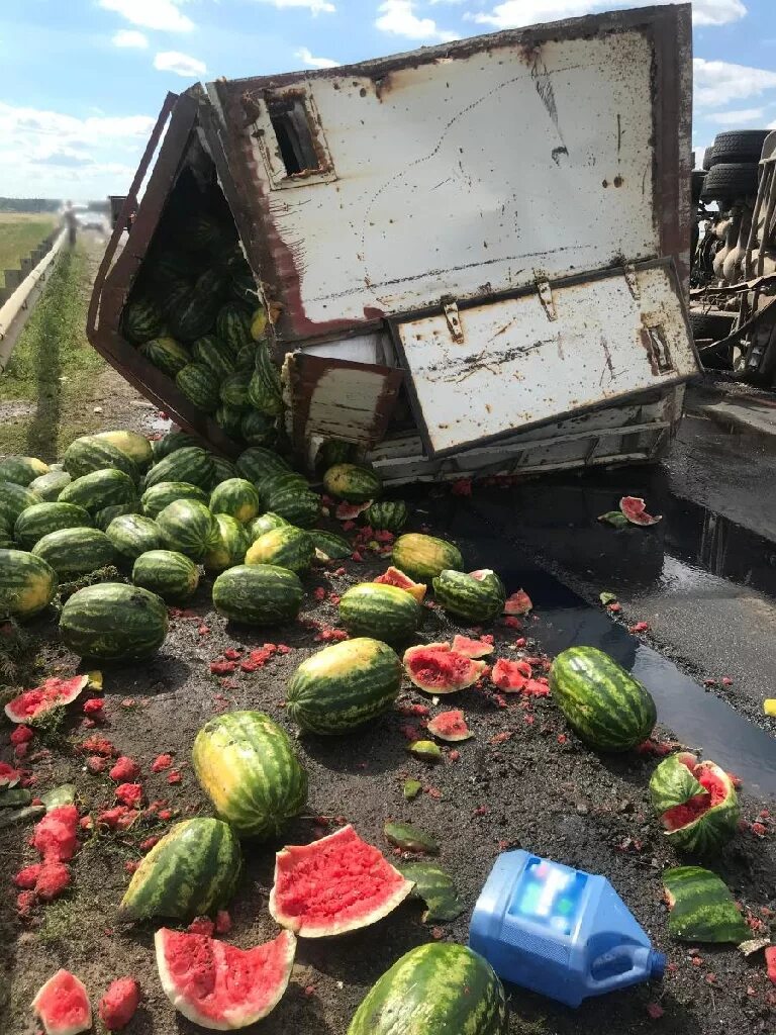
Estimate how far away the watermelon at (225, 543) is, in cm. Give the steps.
Edge pixels: (220, 514), (220, 573)
True span ≈ 35.9 cm
Span in the image = 573 − 514 = 59 px
Focal length ≈ 760 px
Depth = focal length × true span / span in the image = 760 × 35.9 / 59 = 462.4 cm
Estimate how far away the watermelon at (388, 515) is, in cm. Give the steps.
Edge pixels: (362, 515), (408, 515)
True span ≈ 32.6 cm
Span in the image = 408 − 362 = 46 px
Depth = focal length × true span / span in the image = 760 × 32.6 / 46 = 538.6 cm
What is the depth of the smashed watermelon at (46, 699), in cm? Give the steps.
Edge pixels: (7, 717), (89, 677)
True span ≈ 41.1 cm
Span in the image = √((89 − 7)² + (717 − 677)²) = 91 px
Depth = focal length × true span / span in the image = 760 × 41.1 / 91 = 343.3 cm
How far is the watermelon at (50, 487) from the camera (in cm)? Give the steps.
Edge pixels: (68, 472), (40, 500)
True span ≈ 27.1 cm
Span in the image = √((68 − 40)² + (500 − 472)²) = 40 px
Depth = focal length × true span / span in the image = 760 × 27.1 / 40 = 514.9 cm
